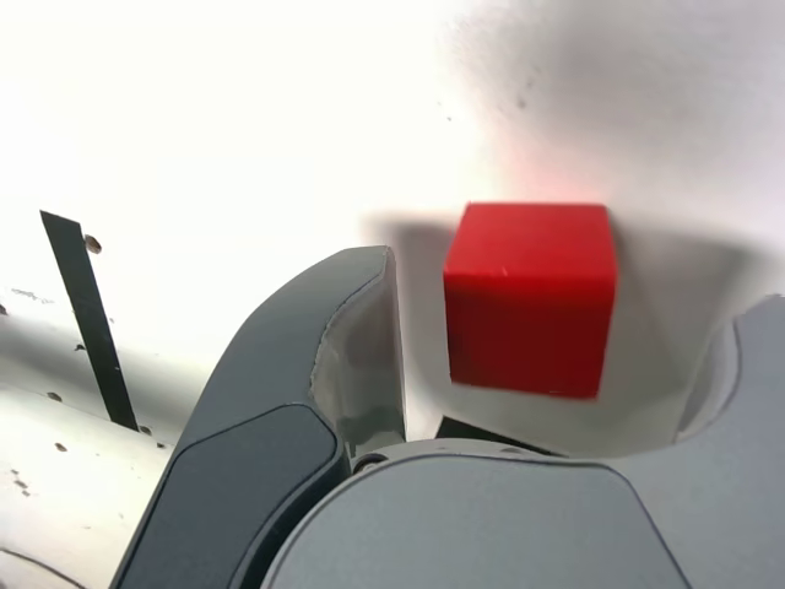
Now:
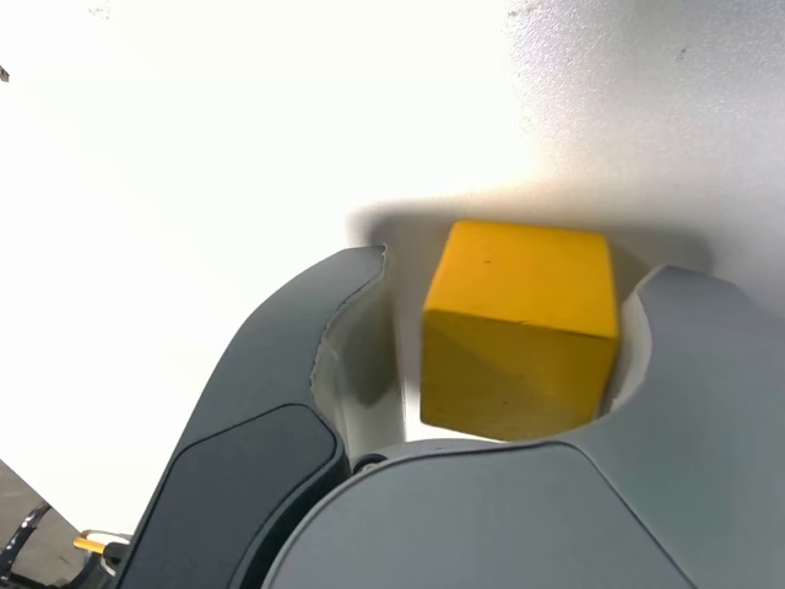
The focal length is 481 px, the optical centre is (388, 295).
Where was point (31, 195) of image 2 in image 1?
out of view
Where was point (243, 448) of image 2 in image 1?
on the gripper
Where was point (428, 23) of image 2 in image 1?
out of view
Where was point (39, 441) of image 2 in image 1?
out of view
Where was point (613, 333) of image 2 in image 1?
moved
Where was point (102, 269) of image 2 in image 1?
out of view
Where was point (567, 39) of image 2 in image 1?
out of view
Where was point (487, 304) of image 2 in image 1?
moved
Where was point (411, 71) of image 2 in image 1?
out of view
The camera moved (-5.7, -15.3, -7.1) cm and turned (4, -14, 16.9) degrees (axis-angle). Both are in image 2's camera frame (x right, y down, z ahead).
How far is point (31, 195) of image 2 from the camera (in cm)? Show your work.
Same point in image 1: out of view, so can't triangulate
Depth ≈ 17.3 cm
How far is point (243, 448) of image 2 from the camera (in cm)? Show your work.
Same point in image 1: it moves with the camera, so can't triangulate
Depth ≈ 7.0 cm
